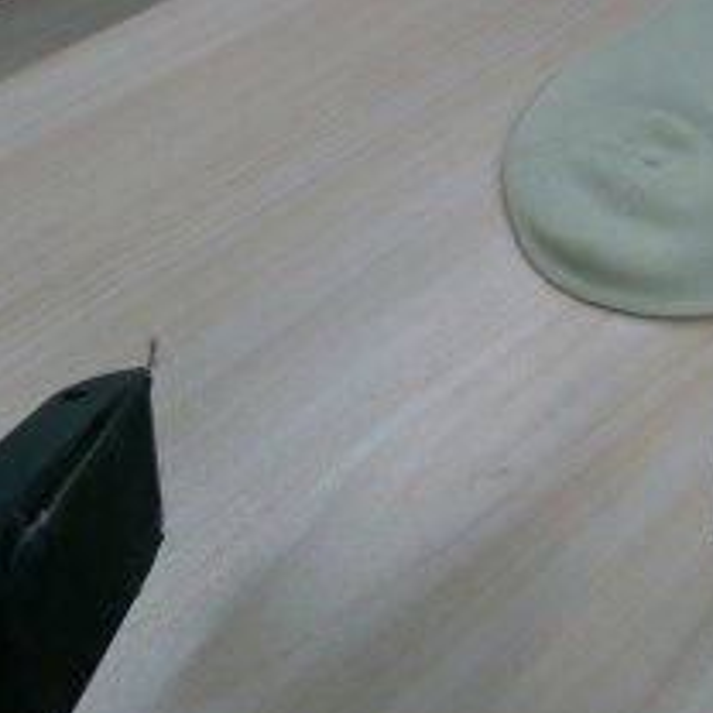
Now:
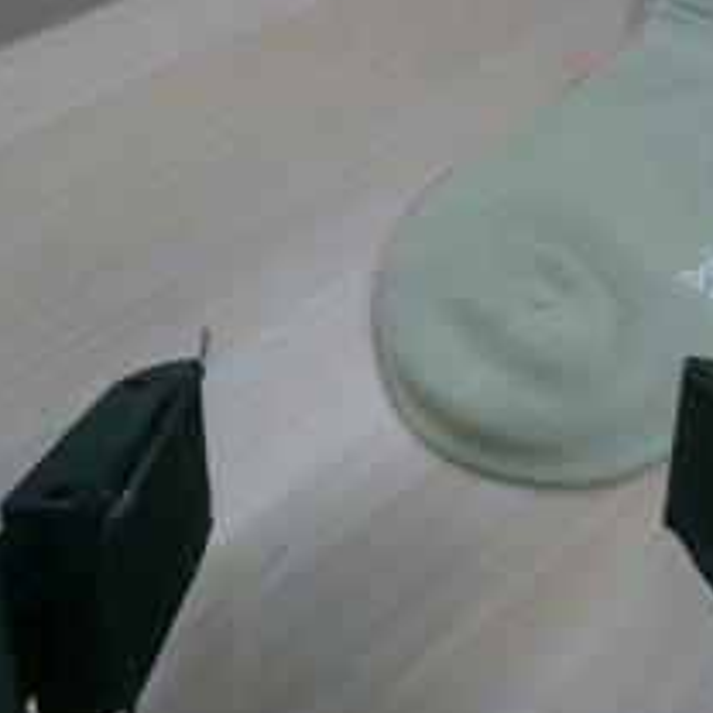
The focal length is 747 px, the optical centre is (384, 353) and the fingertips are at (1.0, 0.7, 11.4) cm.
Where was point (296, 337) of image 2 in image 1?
[435, 209]
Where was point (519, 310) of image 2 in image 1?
[636, 168]
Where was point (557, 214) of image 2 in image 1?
[666, 92]
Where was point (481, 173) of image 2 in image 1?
[593, 64]
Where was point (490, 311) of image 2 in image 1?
[610, 170]
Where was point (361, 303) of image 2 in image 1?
[491, 179]
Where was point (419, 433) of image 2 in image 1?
[549, 278]
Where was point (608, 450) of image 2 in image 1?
out of view
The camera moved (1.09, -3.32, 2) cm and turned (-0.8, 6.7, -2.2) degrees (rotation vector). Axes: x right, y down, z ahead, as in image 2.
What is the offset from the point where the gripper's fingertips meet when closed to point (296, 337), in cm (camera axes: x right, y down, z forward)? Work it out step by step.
Same point in image 1: (435, 209)
Lens distortion: small
Without the rotation = (435, 209) rotated by (0.8, -6.7, 2.2) degrees = (353, 199)
Parallax in y = 199 - 337 = -138 px
Pixels from centre = 199 - 353 = -154 px
Depth = (focal length * move down - pixels from centre * move ahead) / parallax = (747 * (-3.32) - (-154) * 2) / (-138) = (-2480.04 - (-308)) / (-138) = -2172.04 / (-138) = 15.7 cm
Right of the camera = (x - centre x) * depth / focal length = (296 - 384) * 15.7 / 747 = -1.8 cm
Down from the camera = (y - centre y) * depth / focal length = (337 - 353) * 15.7 / 747 = -0.3 cm
Offset = (right, down, depth) - fingertips = (-1.8, -0.3, 15.7) - (1.0, 0.7, 11.4) = (-2.8, -1.0, 4.3) cm
Between the fingers? no
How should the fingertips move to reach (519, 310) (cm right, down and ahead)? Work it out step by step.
Same point in image 1: (636, 168)
Lens distortion: small
Without the rotation = (636, 168) rotated by (0.8, -6.7, 2.2) degrees = (549, 171)
Parallax in y = 171 - 310 = -139 px
Pixels from centre = 171 - 353 = -182 px
Depth = (focal length * move down - pixels from centre * move ahead) / parallax = (747 * (-3.32) - (-182) * 2) / (-139) = (-2480.04 - (-364)) / (-139) = -2116.04 / (-139) = 15.2 cm
Right of the camera = (x - centre x) * depth / focal length = (519 - 384) * 15.2 / 747 = 2.7 cm
Down from the camera = (y - centre y) * depth / focal length = (310 - 353) * 15.2 / 747 = -0.9 cm
Offset = (right, down, depth) - fingertips = (2.7, -0.9, 15.2) - (1.0, 0.7, 11.4) = (1.7, -1.6, 3.8) cm
Between the fingers? no
